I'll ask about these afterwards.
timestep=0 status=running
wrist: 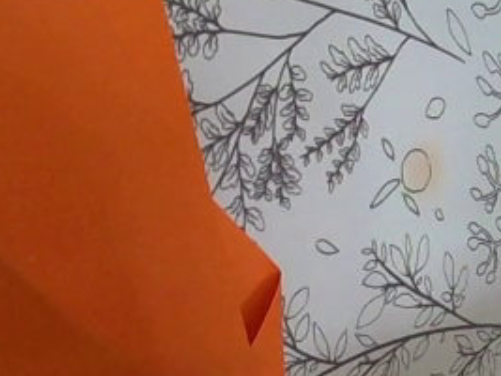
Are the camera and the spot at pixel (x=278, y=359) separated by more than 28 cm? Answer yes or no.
no
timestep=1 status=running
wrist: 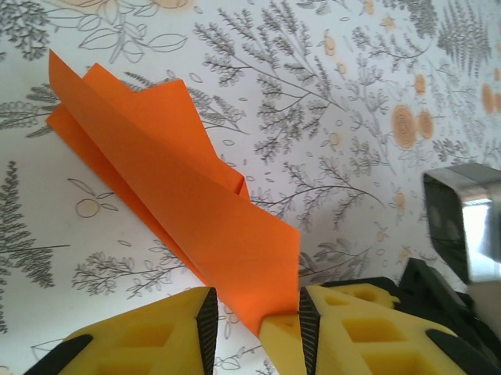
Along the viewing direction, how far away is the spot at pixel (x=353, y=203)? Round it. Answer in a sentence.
The distance from the camera to the spot at pixel (x=353, y=203) comes out to 22 cm.
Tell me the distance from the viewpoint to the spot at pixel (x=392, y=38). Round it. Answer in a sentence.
The distance from the camera to the spot at pixel (x=392, y=38) comes out to 27 cm.
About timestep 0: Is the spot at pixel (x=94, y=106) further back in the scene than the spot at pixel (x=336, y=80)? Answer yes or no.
no
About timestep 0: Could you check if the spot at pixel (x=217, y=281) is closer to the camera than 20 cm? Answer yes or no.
yes
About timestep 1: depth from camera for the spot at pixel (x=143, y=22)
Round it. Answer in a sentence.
The spot at pixel (x=143, y=22) is at a depth of 14 cm.
